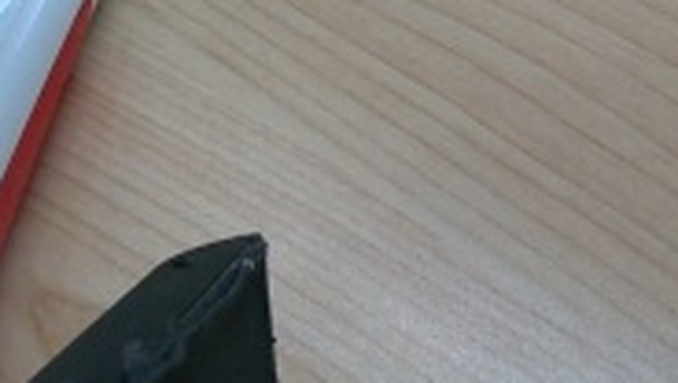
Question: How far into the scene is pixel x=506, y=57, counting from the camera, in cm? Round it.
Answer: It's 16 centimeters away.

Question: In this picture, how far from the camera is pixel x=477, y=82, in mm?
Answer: 159 millimeters.

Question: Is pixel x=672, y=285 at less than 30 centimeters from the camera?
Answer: yes

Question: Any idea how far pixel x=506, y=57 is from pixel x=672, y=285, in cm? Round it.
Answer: Approximately 6 centimeters.

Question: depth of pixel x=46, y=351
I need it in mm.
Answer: Around 142 millimeters.

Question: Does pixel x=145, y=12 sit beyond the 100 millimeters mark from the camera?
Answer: yes

